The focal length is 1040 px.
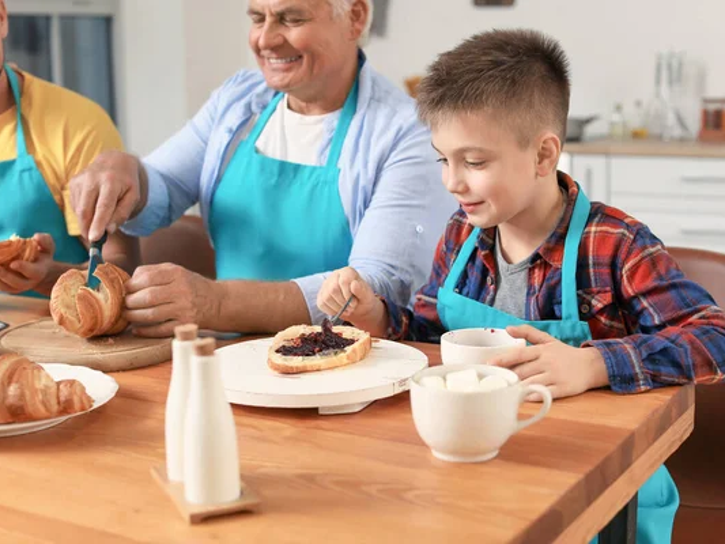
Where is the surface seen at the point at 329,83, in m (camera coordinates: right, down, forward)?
(-0.06, -0.37, 2.08)

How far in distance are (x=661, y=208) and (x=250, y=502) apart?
3.21m

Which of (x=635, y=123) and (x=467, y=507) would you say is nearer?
(x=467, y=507)

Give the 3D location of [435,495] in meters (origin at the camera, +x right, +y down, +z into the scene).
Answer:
(0.07, 0.22, 1.01)

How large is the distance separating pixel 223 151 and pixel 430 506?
1.30m

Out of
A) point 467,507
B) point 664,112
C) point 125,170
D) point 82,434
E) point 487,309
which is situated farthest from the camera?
point 664,112

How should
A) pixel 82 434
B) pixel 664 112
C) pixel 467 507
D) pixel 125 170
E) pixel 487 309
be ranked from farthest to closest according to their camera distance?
pixel 664 112 → pixel 125 170 → pixel 487 309 → pixel 82 434 → pixel 467 507

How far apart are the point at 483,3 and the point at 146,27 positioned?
148cm

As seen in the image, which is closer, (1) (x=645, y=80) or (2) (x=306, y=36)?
(2) (x=306, y=36)

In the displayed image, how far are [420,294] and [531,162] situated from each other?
31 cm

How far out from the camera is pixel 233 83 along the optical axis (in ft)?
7.41

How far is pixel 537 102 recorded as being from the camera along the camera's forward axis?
1.54m

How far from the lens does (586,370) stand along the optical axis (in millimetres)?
1309

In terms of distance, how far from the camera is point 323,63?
2034mm

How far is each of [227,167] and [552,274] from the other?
837mm

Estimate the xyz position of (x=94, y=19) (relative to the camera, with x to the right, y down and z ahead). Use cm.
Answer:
(-114, -108, 446)

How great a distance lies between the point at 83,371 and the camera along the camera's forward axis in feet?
4.67

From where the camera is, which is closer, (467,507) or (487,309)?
(467,507)

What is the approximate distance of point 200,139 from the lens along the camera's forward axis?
7.28 ft

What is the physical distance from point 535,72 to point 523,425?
66 centimetres

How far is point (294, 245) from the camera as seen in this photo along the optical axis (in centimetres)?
209

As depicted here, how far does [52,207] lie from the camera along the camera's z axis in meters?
2.23

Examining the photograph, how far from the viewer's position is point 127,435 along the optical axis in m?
1.22
